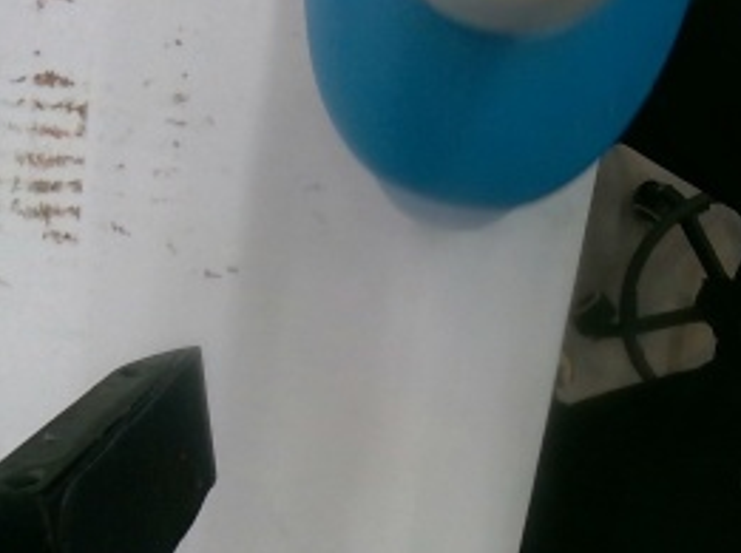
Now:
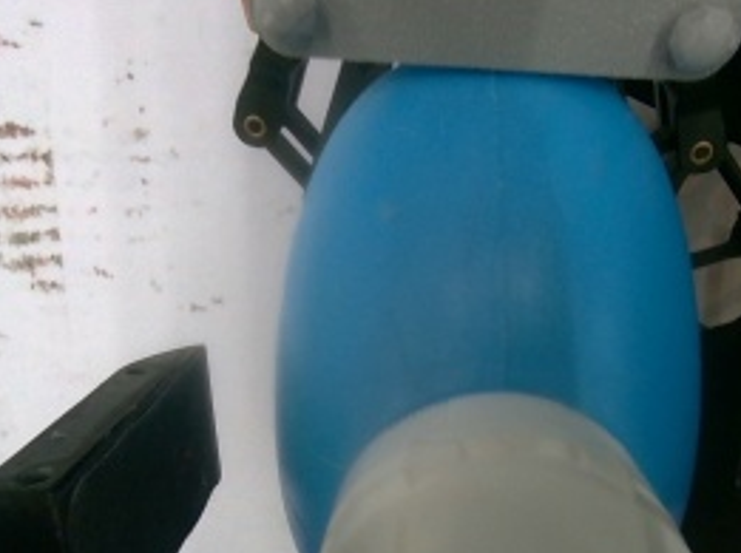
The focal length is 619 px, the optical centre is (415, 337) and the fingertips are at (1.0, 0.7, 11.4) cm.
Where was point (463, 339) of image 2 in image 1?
[618, 59]
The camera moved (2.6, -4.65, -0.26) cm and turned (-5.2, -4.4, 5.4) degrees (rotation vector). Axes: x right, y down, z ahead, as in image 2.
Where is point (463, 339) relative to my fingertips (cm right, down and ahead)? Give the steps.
Same point in image 1: (618, 59)
Lens distortion: small
With the camera's turn undone = (618, 59) rotated by (5.2, 4.4, -5.4) degrees = (651, -43)
Disparity in y = -43 - 339 = -382 px
Pixels from centre = -43 - 337 = -380 px
Depth = (focal length * move down - pixels from centre * move ahead) / disparity = (619 * (-4.65) - (-380) * (-0.26)) / (-382) = (-2878.35 - 98.8) / (-382) = -2977.15 / (-382) = 7.8 cm
Right of the camera = (x - centre x) * depth / focal length = (463 - 415) * 7.8 / 619 = 0.6 cm
Down from the camera = (y - centre y) * depth / focal length = (339 - 337) * 7.8 / 619 = 0.0 cm
From the fingertips = (right, down, depth) - fingertips = (0.6, 0.0, 7.8) - (1.0, 0.7, 11.4) = (-0.4, -0.7, -3.6) cm
Between the fingers? maybe
